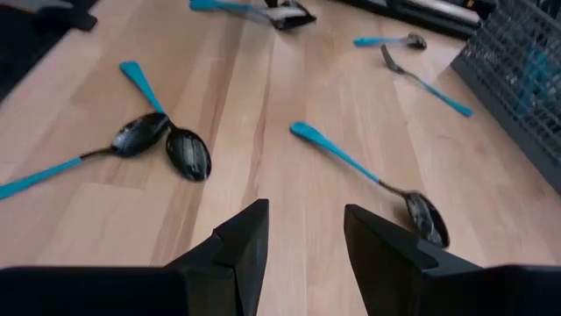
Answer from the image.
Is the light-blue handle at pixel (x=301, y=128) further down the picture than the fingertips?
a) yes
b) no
b)
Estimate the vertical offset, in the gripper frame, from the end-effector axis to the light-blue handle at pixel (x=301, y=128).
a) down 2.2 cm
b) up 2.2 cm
a)
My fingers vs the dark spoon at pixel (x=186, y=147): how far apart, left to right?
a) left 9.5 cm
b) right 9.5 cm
a)
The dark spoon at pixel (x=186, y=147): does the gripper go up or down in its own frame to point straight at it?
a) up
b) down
b)
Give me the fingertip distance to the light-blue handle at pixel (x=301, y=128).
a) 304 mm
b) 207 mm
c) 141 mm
b)
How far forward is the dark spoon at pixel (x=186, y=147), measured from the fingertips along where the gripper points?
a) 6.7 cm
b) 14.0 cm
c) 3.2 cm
b)
